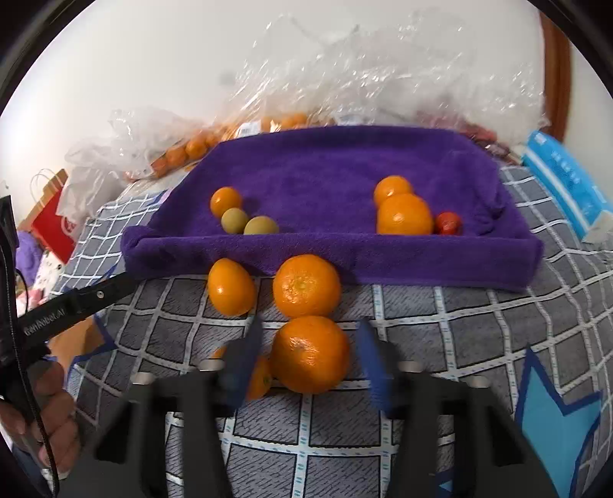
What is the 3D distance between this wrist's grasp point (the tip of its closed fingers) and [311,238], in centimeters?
5.1

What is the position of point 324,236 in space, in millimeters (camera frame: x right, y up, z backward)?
(8, 15, -139)

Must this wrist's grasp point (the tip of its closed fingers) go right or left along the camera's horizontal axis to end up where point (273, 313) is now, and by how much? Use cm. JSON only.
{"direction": "left", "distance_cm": 2.6}

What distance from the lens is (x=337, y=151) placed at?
0.274 metres

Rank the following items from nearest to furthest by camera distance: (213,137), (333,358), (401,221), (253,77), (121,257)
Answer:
1. (333,358)
2. (401,221)
3. (121,257)
4. (253,77)
5. (213,137)

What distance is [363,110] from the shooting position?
0.273 meters

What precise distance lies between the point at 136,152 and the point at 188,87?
0.667 ft

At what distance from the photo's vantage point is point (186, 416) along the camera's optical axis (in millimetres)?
46

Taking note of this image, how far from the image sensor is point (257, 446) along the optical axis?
9.4 centimetres

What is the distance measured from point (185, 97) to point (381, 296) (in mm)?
532

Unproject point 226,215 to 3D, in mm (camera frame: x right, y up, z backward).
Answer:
(-73, 40, -192)

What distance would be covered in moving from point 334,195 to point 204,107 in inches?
15.40

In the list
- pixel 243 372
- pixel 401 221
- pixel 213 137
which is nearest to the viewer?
pixel 243 372

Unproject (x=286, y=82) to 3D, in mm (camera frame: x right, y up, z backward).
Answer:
(-38, 286, -297)

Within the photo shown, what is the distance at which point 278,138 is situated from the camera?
280 mm

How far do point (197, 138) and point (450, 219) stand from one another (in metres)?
0.432

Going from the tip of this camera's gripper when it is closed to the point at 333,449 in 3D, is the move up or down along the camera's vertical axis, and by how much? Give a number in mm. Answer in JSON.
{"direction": "down", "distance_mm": 59}

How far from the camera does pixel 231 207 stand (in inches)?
7.98

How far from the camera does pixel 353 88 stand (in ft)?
0.860

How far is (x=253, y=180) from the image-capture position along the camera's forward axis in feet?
0.856

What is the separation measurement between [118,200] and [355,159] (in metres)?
0.427

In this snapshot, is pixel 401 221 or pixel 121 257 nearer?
pixel 401 221

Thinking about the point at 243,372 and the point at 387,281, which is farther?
the point at 387,281

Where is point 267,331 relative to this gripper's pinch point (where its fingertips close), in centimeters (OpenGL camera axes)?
(-2.8, -0.8, -1.5)

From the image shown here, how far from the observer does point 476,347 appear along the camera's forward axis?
0.110 m

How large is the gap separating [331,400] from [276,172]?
24.1cm

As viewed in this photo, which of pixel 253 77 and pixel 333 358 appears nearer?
pixel 333 358
